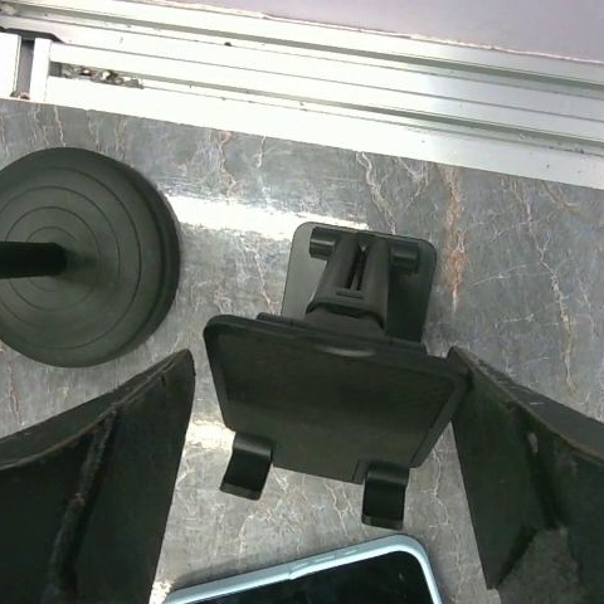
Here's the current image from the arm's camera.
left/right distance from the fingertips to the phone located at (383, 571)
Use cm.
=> It's 3.1 centimetres to the right.
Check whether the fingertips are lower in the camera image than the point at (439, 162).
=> Yes.
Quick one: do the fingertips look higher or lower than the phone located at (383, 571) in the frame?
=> The fingertips are higher in the frame.
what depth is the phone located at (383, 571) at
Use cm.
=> About 24.6 centimetres.
